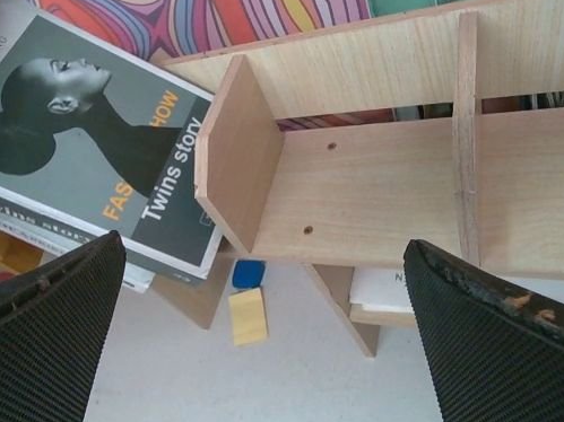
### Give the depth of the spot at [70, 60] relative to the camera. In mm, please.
378 mm

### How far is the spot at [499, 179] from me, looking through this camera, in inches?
13.5 in

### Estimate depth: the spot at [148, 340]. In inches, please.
27.5 in

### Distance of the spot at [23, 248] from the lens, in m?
0.877 m

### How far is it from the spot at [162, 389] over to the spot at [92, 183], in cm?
40.0 cm

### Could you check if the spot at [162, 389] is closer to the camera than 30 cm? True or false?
False

